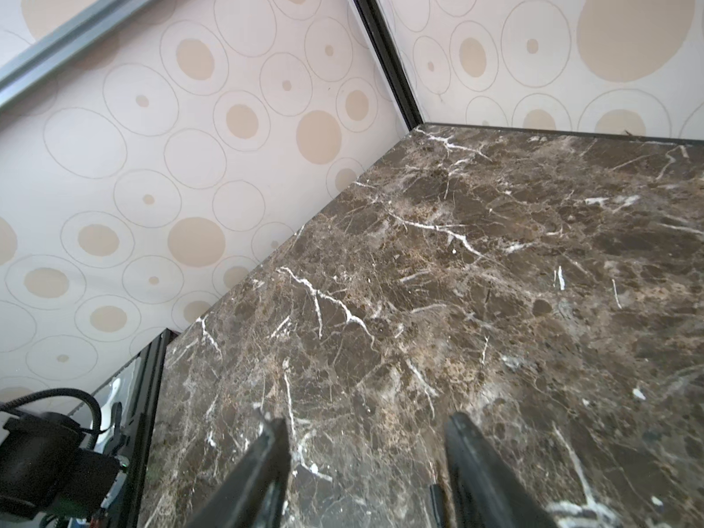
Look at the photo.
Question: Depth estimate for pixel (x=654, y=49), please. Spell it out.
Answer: two hundred eighty-five millimetres

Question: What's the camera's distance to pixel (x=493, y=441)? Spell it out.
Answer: two hundred sixteen millimetres

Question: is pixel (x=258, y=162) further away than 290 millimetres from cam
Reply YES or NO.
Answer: YES

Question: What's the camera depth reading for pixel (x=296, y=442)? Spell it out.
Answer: three hundred eleven millimetres

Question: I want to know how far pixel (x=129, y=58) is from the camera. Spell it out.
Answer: five hundred millimetres

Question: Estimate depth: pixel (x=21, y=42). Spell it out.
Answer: four hundred fifty-one millimetres

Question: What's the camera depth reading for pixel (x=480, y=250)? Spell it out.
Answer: three hundred thirty-six millimetres

